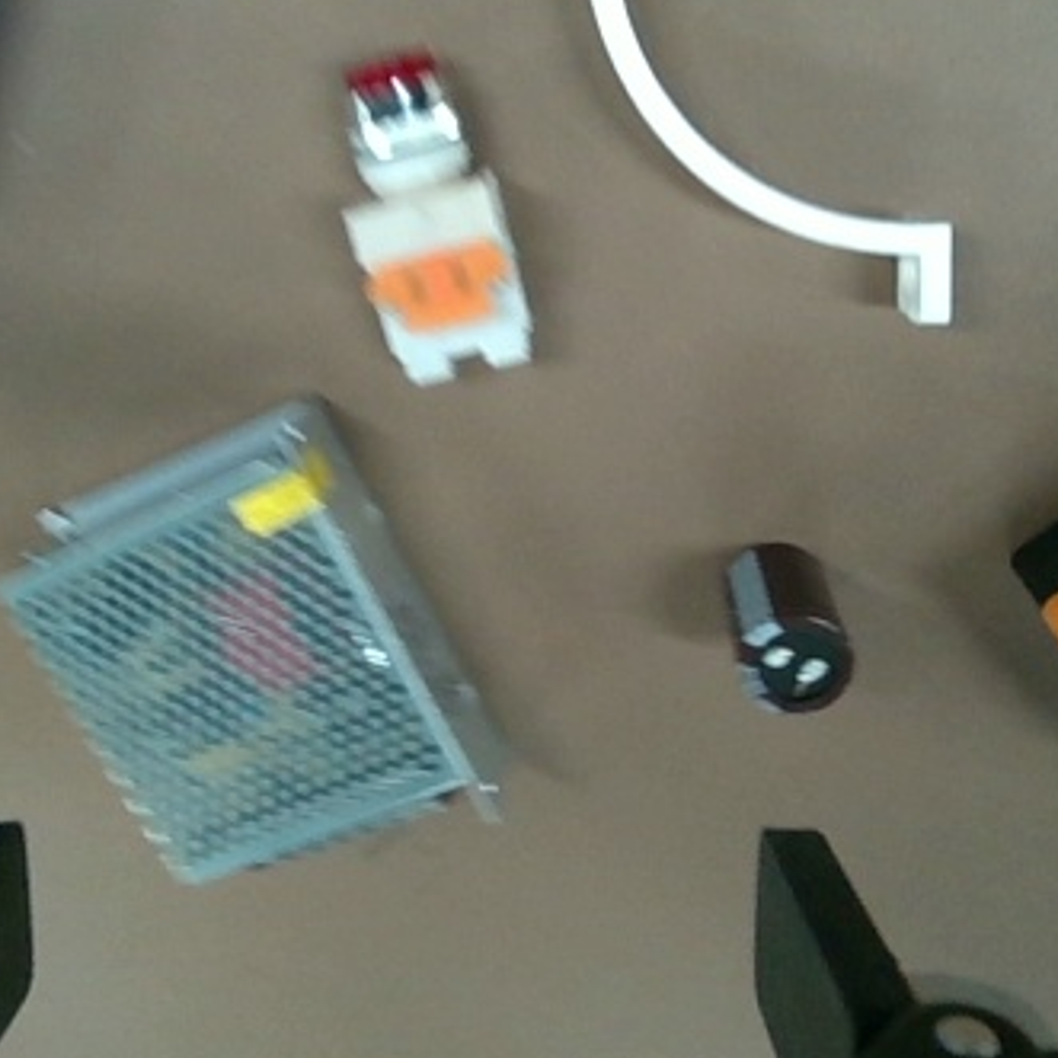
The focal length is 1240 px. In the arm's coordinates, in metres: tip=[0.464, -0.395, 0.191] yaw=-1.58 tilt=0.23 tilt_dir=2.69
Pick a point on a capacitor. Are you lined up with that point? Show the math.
Capacitor: at (791, 640)
Where the gripper would land: (503, 442)
Error right in the picture ≈ 0.076 m
Error up in the picture ≈ -0.037 m
Picture right, in the arm's axes = (cos(yaw), sin(yaw)) = (cos(-1.58), sin(-1.58)) = (-0.009, -1.000)
Picture up, in the arm's axes = (-sin(yaw), cos(yaw)) = (1.000, -0.009)
Move = error right * picture right + error up * picture up = 0.076 * (-0.009, -1.000) + (-0.037) * (1.000, -0.009) = (-0.038, -0.076) m
New position = tip + move = (0.464, -0.395) + (-0.038, -0.076) = (0.426, -0.471) m
Distance to move = sqrt((-0.038)^2 + (-0.076)^2) = 0.085 m
Lined up (within 0.02 m)? 0.085 >= 0.02, so no
